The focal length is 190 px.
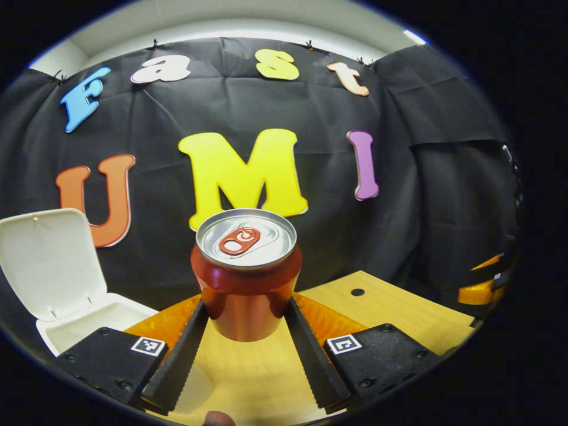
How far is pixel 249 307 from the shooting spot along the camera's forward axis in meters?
0.089

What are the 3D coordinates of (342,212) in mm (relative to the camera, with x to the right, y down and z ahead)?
(201, -4, 622)

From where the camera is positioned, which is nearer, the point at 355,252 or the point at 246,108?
the point at 246,108

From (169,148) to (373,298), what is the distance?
813 mm

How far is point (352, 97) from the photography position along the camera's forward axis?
2.039 feet

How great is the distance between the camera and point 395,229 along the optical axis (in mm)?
726

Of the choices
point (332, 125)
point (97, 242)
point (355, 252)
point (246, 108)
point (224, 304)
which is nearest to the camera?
point (224, 304)

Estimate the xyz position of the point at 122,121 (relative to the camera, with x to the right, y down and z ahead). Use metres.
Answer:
(-0.467, -0.332, 0.351)

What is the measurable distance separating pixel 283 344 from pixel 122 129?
0.826 meters

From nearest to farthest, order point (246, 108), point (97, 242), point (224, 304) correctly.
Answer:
point (224, 304)
point (97, 242)
point (246, 108)

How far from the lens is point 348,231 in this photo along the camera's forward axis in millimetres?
650

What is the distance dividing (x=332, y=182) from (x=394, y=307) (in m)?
0.500

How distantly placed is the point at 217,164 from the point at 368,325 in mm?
661

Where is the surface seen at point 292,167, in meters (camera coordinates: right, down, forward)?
(0.029, -0.154, 0.556)

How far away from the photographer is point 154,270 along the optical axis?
0.415 meters

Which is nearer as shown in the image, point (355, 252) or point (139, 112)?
point (139, 112)

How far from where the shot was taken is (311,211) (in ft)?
1.892

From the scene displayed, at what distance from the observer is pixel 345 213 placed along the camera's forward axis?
24.77 inches

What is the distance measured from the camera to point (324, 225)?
1.942ft

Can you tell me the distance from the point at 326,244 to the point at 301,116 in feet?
1.620

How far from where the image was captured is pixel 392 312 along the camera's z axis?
429mm

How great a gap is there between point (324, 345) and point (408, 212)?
851 mm

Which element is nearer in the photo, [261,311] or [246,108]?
[261,311]
